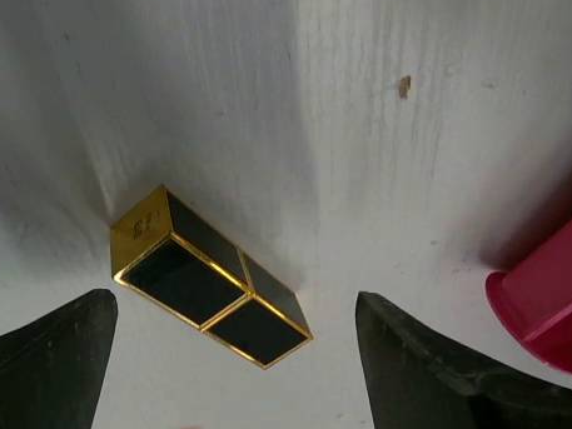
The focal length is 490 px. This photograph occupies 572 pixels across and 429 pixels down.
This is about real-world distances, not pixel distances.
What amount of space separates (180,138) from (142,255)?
3.5cm

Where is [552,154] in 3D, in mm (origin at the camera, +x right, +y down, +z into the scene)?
(96, -21, 185)

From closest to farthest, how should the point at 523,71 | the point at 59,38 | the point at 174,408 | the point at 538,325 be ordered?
the point at 59,38 < the point at 523,71 < the point at 538,325 < the point at 174,408

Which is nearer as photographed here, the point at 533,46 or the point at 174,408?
the point at 533,46

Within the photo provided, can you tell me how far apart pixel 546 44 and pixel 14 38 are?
0.147 m

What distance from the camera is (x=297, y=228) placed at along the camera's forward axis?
0.562ft

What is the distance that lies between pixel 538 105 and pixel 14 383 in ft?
0.557

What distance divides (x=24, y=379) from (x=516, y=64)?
157 millimetres

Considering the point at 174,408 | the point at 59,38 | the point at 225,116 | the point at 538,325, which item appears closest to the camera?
the point at 59,38

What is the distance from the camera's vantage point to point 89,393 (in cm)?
12.1

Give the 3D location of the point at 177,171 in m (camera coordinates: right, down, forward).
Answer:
(-0.032, -0.012, 0.144)

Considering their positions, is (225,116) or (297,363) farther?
(297,363)

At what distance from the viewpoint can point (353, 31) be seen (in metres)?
0.134

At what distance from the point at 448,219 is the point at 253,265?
78 millimetres

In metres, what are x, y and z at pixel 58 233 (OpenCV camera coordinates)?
(-0.069, 0.006, 0.145)

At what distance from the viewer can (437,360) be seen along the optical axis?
8.9 cm

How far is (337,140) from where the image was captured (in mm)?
154

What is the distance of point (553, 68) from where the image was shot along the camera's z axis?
0.161m

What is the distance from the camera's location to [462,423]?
0.233 ft

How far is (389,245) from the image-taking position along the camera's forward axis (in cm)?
19.1

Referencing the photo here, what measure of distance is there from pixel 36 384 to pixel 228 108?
84mm

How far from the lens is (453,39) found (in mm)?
144
